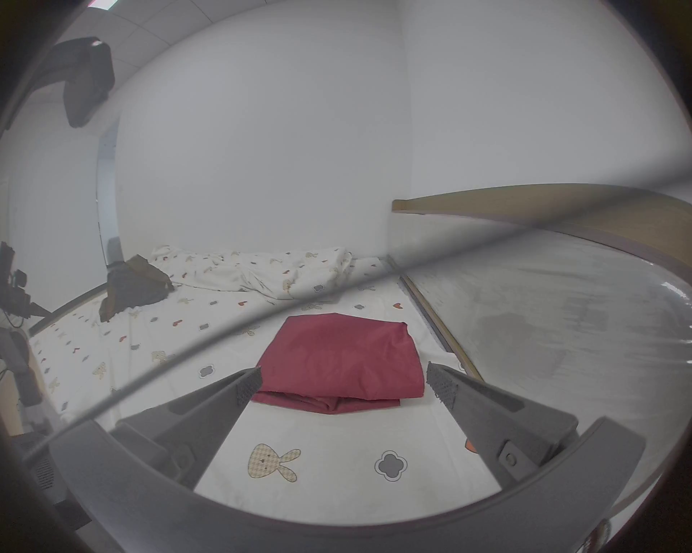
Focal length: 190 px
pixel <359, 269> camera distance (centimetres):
110.6
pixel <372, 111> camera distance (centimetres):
102.5
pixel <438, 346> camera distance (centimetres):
45.7
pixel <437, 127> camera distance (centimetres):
73.4
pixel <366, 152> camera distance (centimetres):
113.2
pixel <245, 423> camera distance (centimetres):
25.9
